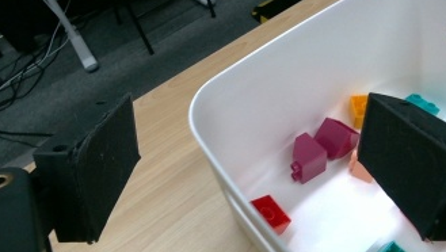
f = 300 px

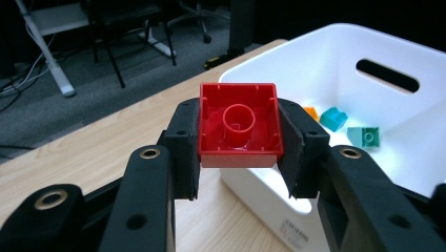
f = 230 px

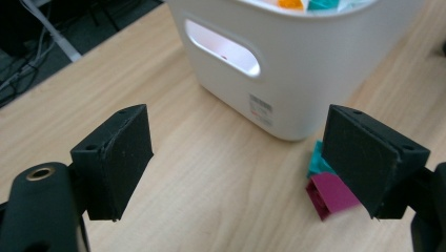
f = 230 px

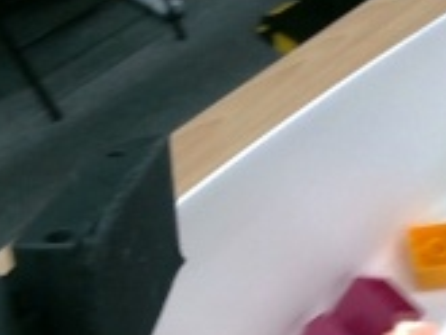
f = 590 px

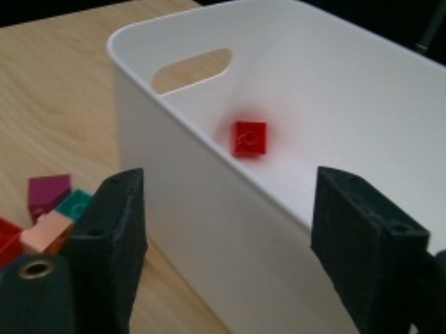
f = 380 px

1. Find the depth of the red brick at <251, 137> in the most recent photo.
37.3 centimetres
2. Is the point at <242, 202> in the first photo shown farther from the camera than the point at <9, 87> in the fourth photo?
no
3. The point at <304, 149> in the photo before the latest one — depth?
24.7 centimetres
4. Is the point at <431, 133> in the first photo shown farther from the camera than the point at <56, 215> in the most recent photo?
no
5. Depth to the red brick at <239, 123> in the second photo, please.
11.3 centimetres
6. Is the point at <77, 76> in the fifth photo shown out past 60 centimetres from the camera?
no
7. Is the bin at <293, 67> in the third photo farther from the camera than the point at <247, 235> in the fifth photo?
no
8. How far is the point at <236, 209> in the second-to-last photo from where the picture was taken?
23.7 centimetres
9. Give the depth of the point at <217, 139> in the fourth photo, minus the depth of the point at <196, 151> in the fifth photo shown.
28.4 centimetres
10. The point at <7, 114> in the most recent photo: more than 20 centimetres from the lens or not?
yes
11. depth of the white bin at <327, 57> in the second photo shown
34.9 centimetres
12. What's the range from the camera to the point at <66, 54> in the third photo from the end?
154.4 centimetres
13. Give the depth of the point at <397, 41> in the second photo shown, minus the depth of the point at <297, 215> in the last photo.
14.5 centimetres
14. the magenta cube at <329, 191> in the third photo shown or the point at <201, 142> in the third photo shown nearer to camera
the magenta cube at <329, 191> in the third photo shown
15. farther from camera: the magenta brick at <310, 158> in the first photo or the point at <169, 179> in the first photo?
the point at <169, 179> in the first photo
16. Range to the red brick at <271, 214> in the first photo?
26.2 centimetres
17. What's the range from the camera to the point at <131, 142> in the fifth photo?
23.7 centimetres
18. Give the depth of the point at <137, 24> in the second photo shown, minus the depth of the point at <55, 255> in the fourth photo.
201.8 centimetres
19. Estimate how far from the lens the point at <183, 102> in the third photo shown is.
29.0 centimetres
